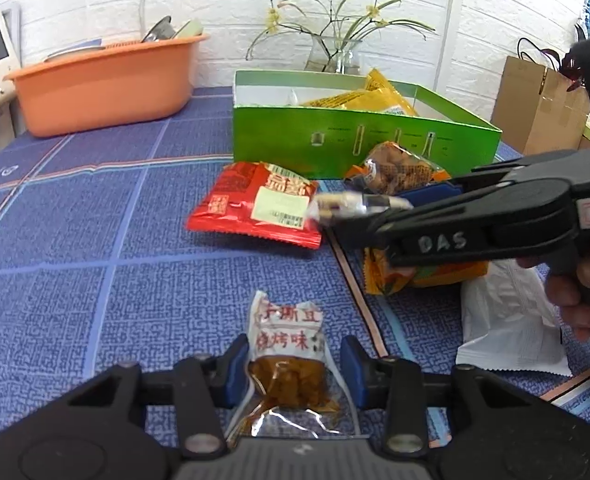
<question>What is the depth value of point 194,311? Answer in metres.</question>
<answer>I'd estimate 0.183 m.</answer>
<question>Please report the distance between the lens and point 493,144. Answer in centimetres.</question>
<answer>I'd say 31.7 cm.</answer>
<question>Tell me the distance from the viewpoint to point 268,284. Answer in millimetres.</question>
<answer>Maybe 204 mm.</answer>
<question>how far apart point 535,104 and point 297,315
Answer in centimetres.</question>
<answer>It comes to 84.4 cm.</answer>
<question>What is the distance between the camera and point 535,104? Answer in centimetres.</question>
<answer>64.0 cm.</answer>
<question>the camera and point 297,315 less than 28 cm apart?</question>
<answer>Yes</answer>
